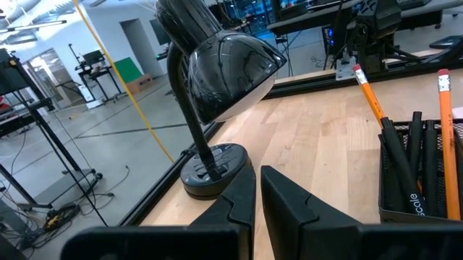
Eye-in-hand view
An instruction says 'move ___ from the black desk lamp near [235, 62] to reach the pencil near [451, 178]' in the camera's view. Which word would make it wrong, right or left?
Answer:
Left.
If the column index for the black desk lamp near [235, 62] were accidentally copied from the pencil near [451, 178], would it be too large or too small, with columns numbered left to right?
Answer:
Too large.
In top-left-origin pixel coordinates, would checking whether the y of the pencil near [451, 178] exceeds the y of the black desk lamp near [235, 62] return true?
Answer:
Yes.
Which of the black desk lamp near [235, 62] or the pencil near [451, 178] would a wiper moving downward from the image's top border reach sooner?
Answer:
The black desk lamp.
